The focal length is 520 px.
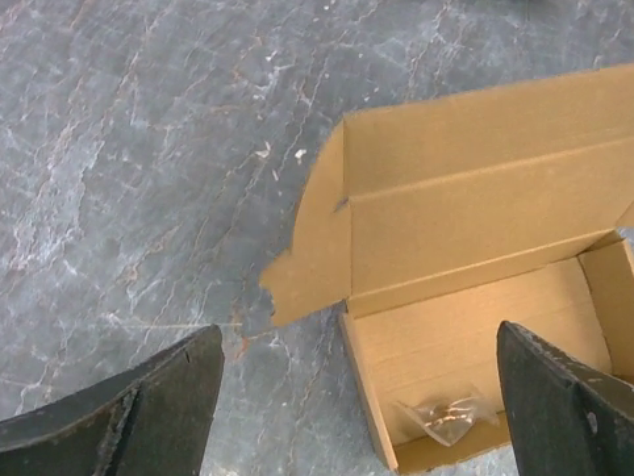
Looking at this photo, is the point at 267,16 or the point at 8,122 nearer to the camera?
the point at 8,122

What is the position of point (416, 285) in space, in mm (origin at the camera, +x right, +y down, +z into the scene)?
(59, 29, 302)

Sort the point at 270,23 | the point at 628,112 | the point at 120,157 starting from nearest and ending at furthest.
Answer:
the point at 628,112 → the point at 120,157 → the point at 270,23

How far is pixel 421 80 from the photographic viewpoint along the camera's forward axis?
0.382m

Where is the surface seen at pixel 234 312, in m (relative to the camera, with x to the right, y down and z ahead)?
(-0.052, 0.048, 0.335)

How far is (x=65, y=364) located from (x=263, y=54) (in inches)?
9.62

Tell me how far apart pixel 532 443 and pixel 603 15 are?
1.363ft

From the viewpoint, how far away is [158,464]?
102 mm

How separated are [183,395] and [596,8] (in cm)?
44.7

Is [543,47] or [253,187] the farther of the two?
[543,47]

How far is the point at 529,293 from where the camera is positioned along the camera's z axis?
344 mm

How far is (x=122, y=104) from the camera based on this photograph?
36.5 cm

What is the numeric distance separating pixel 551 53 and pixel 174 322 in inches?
13.51

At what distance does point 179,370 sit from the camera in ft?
0.380

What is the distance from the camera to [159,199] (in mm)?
350

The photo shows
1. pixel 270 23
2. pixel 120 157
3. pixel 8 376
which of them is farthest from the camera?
pixel 270 23

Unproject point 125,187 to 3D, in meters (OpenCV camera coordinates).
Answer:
(-0.124, -0.032, 0.351)

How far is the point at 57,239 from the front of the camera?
341mm

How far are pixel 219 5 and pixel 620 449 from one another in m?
0.390

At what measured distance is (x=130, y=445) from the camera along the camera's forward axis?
3.58 inches

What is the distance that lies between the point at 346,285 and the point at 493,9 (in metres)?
0.276

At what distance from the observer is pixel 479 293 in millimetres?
343

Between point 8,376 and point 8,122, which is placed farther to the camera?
point 8,122
